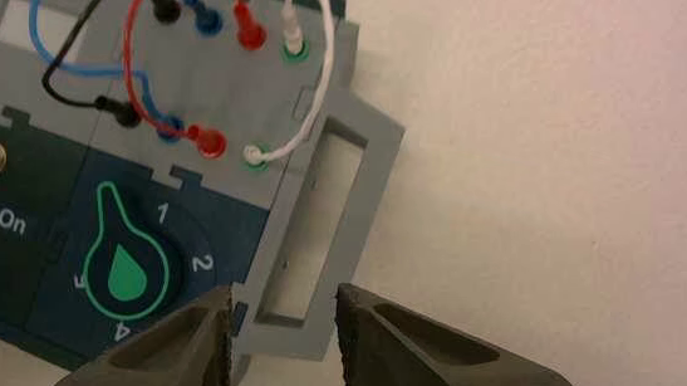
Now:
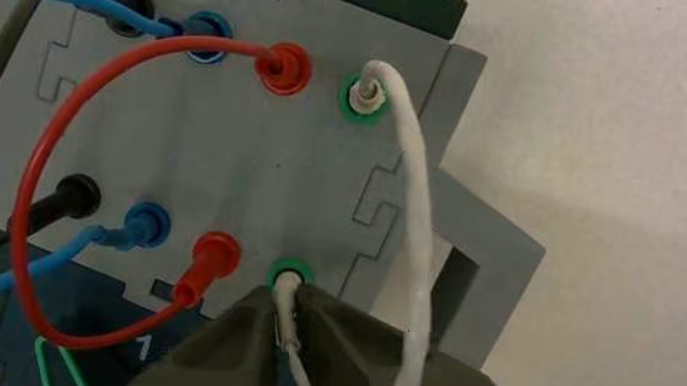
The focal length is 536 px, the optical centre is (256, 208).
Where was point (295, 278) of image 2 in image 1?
[257, 150]
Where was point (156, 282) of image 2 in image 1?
[173, 166]
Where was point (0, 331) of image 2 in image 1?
[67, 211]
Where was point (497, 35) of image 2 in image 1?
[393, 58]
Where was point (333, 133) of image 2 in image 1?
[279, 69]
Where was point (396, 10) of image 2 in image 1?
[309, 4]
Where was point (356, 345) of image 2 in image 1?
on the gripper
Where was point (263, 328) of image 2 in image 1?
on the gripper
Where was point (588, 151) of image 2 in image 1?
[461, 128]
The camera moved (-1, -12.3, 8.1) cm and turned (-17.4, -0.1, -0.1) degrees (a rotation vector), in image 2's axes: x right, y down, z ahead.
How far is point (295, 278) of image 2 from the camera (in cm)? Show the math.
Same point in image 1: (257, 150)
Lens distortion: small
Corrected for the turn = (257, 150) rotated by (17.4, 0.1, 0.1) degrees = (258, -26)
Shift in y = -26 − 278 = -304 px
Pixels from centre = -26 − 208 = -234 px
Depth = (focal length × move down − pixels from centre × move ahead) ÷ shift = (536 × (-12.3) − (-234) × 8.1) ÷ (-304) = (-6592.8 − (-1895.4)) ÷ (-304) = -4697.4 ÷ (-304) = 15.5 cm
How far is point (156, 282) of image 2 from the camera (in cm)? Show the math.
Same point in image 1: (173, 166)
Lens distortion: small
Corrected for the turn = (173, 166) rotated by (17.4, 0.1, 0.1) degrees = (168, -7)
Shift in y = -7 − 282 = -289 px
Pixels from centre = -7 − 208 = -215 px
Depth = (focal length × move down − pixels from centre × move ahead) ÷ shift = (536 × (-12.3) − (-215) × 8.1) ÷ (-289) = (-6592.8 − (-1741.5)) ÷ (-289) = -4851.3 ÷ (-289) = 16.8 cm
